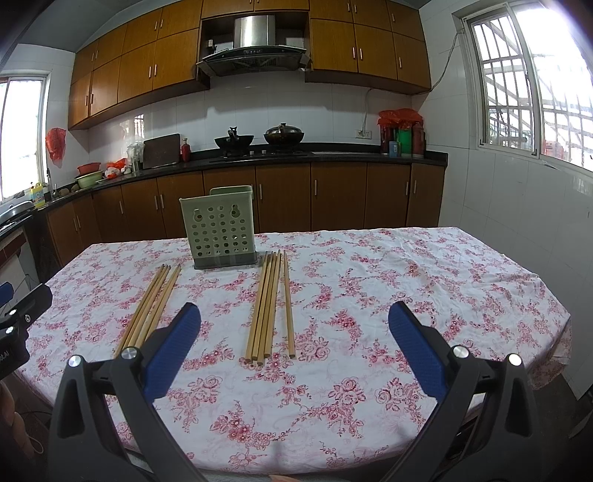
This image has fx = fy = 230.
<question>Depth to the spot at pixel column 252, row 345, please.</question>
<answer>9.8in</answer>
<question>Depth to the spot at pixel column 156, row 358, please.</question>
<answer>2.5in</answer>
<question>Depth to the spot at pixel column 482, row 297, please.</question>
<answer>11.6in</answer>
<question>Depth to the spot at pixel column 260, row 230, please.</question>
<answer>65.7in</answer>
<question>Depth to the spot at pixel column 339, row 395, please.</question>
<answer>7.5in</answer>
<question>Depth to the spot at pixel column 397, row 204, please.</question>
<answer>65.8in</answer>
